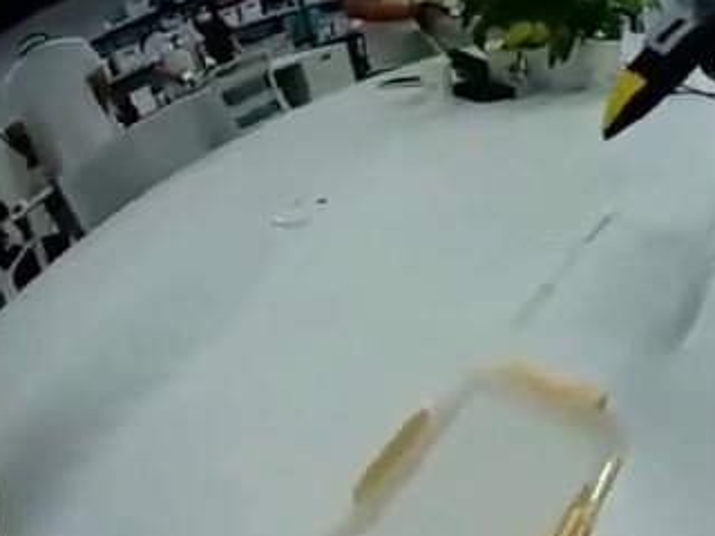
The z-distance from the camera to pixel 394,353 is 13 inches.
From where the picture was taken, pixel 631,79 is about 10 inches away.
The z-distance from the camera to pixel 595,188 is 18 inches.
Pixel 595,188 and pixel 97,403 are 21 inches apart.
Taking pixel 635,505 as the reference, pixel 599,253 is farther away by 7 inches.
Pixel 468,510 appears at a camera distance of 8 inches.
